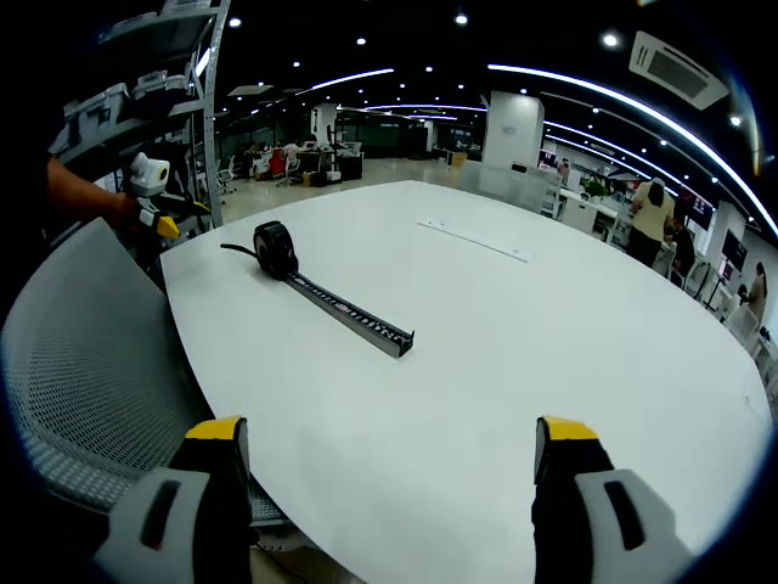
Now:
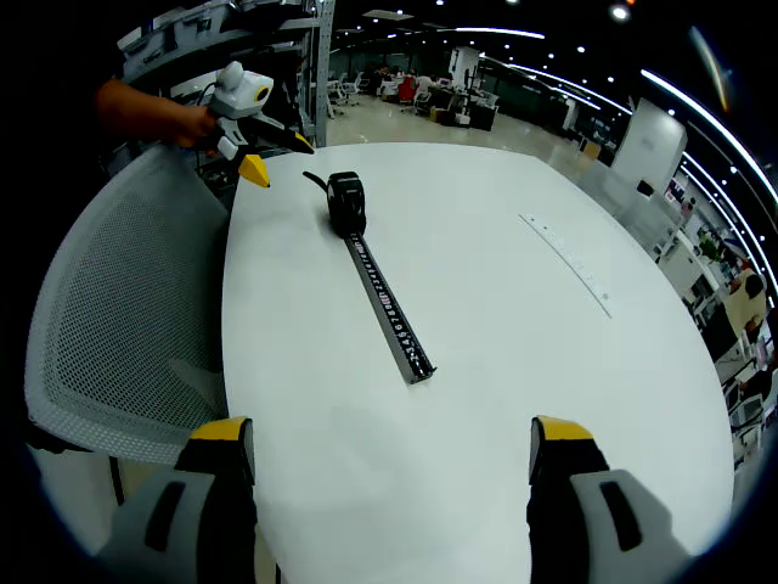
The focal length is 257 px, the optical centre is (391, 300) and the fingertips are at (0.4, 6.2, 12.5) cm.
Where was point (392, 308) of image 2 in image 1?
[351, 310]
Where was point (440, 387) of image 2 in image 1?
[422, 350]
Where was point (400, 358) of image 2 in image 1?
[378, 341]
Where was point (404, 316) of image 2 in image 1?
[365, 312]
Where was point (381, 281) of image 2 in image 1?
[331, 297]
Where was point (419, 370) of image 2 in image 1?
[401, 341]
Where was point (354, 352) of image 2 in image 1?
[335, 353]
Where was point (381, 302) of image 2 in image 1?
[340, 310]
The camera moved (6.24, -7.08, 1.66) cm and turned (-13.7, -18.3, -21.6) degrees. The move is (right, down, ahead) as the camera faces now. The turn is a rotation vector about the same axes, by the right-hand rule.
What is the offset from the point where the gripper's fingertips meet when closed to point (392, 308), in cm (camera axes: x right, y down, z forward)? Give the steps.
In image 1: (351, 310)
Lens distortion: small
Without the rotation = (351, 310) rotated by (13.7, 18.3, 21.6) degrees = (443, 249)
Parallax in y = 249 - 308 = -59 px
Pixels from centre = 249 - 300 = -51 px
Depth = (focal length * move down - pixels from centre * move ahead) / parallax = (257 * (-7.08) - (-51) * 1.66) / (-59) = (-1819.56 - (-84.66)) / (-59) = -1734.9 / (-59) = 29.4 cm
Right of the camera = (x - centre x) * depth / focal length = (392 - 391) * 29.4 / 257 = 0.1 cm
Down from the camera = (y - centre y) * depth / focal length = (308 - 300) * 29.4 / 257 = 0.9 cm
From the fingertips = (right, down, depth) - fingertips = (0.1, 0.9, 29.4) - (0.4, 6.2, 12.5) = (-0.3, -5.3, 16.9) cm
Between the fingers? no
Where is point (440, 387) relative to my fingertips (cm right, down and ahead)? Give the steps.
In image 1: (422, 350)
Lens distortion: small
Without the rotation = (422, 350) rotated by (13.7, 18.3, 21.6) degrees = (497, 315)
Parallax in y = 315 - 387 = -72 px
Pixels from centre = 315 - 300 = 15 px
Depth = (focal length * move down - pixels from centre * move ahead) / parallax = (257 * (-7.08) - 15 * 1.66) / (-72) = (-1819.56 - 24.9) / (-72) = -1844.46 / (-72) = 25.6 cm
Right of the camera ≈ 5.1 cm
Down from the camera ≈ 9.1 cm
From the fingertips = (right, down, depth) - fingertips = (5.1, 9.1, 25.6) - (0.4, 6.2, 12.5) = (4.7, 2.9, 13.1) cm
Between the fingers? no
